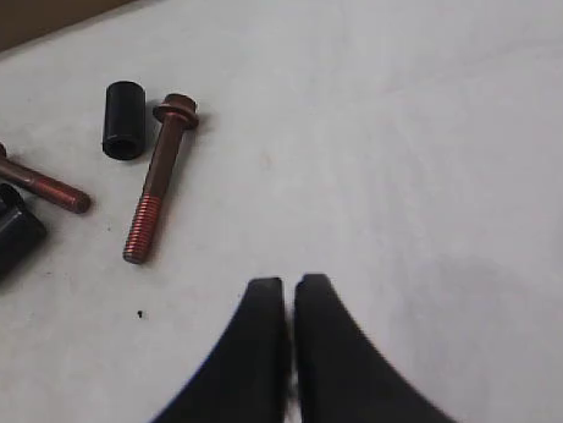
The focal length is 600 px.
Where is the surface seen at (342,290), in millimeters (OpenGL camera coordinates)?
(20, -26, -202)

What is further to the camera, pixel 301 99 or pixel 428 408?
pixel 301 99

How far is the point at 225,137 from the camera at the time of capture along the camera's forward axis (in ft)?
0.82

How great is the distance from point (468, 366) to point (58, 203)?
177 millimetres

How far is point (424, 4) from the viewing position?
255 millimetres

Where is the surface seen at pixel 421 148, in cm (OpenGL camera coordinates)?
(5.1, 2.3, -21.8)

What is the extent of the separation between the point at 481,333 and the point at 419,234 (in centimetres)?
3.8

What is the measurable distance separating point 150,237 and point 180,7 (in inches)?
5.42

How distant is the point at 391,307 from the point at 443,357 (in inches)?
0.84

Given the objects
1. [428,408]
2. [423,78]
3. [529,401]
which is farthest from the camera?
[423,78]

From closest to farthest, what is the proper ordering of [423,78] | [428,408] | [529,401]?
1. [428,408]
2. [529,401]
3. [423,78]

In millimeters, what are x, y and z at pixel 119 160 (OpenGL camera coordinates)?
(-72, 23, -268)

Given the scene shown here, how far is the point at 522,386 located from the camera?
6.60 inches

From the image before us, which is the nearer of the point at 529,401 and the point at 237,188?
the point at 529,401

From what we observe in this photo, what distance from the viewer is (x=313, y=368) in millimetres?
97

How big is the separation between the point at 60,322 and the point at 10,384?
1.05 inches

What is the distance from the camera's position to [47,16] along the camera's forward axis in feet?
1.07

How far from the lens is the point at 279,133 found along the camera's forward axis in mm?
240

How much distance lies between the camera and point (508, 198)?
0.654 ft

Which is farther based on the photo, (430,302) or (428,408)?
(430,302)

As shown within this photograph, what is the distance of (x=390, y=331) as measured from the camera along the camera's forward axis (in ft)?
0.61

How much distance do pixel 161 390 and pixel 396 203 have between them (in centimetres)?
10.1

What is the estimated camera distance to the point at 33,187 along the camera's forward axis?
0.27 m
